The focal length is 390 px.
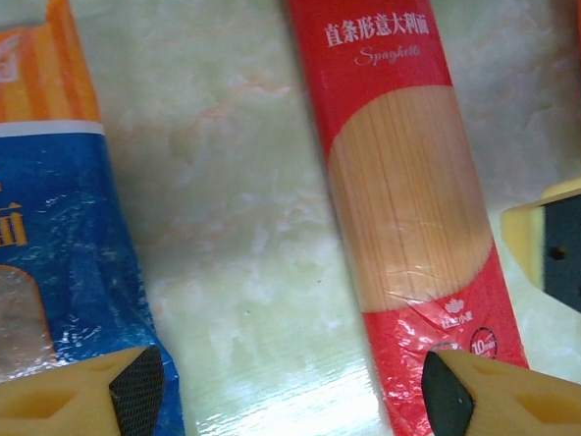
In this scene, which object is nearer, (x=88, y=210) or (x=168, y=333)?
(x=88, y=210)

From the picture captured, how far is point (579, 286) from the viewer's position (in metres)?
0.144

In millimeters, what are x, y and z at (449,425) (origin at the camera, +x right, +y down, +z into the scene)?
(32, 41, 75)

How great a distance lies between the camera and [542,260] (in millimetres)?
153

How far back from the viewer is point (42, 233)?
0.144 metres

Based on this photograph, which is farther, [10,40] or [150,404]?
[10,40]

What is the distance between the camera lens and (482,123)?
247 mm

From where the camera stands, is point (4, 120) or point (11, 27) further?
point (11, 27)

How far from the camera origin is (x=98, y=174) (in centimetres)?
15.7

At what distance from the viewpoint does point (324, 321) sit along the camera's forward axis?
0.212 m

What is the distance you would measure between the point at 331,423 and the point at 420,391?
5.1cm

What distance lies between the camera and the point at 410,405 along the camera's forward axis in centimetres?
19.8

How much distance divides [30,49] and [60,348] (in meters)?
0.116

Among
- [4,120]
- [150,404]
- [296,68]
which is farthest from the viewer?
[296,68]

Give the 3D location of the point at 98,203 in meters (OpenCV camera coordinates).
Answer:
(-0.078, -0.006, 0.156)

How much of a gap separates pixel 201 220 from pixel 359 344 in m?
0.111

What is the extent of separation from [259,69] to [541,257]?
0.555 ft

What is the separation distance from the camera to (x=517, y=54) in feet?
0.847

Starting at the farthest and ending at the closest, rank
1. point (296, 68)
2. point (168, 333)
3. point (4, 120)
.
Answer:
point (296, 68) → point (168, 333) → point (4, 120)

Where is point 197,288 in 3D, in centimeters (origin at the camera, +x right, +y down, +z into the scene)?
(-4.8, 3.7, 20.1)

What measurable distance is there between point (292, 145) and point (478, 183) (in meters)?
0.108

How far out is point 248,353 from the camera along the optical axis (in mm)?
202

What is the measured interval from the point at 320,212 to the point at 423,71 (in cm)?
9.6
